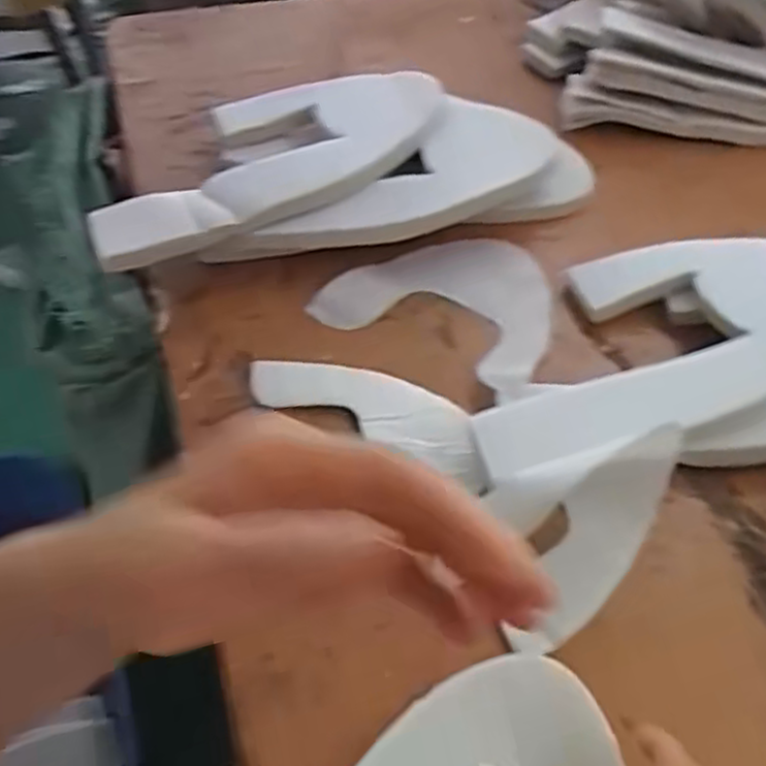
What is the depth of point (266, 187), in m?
0.663
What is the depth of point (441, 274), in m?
0.621
